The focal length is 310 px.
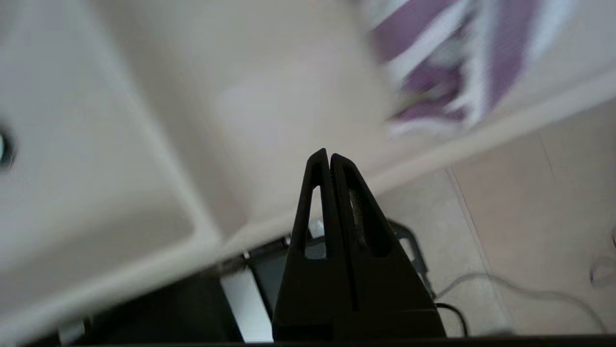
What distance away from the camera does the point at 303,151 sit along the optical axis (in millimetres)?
309

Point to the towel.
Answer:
(443,67)
